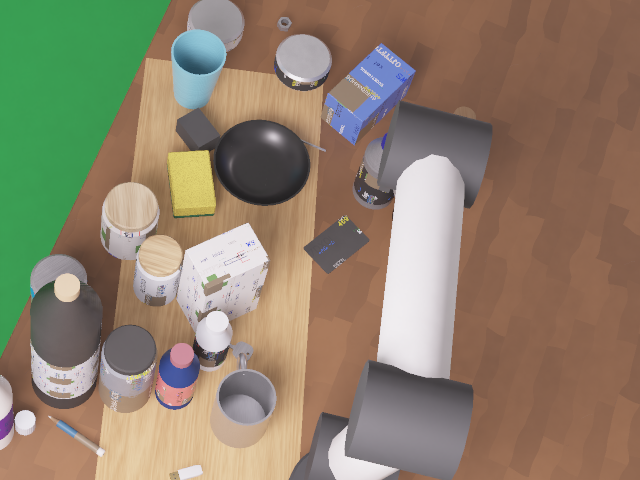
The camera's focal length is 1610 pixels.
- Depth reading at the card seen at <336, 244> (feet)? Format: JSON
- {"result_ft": 8}
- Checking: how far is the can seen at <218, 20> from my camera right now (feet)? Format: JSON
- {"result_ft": 8}
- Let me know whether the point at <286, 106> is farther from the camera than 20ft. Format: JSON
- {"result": false}
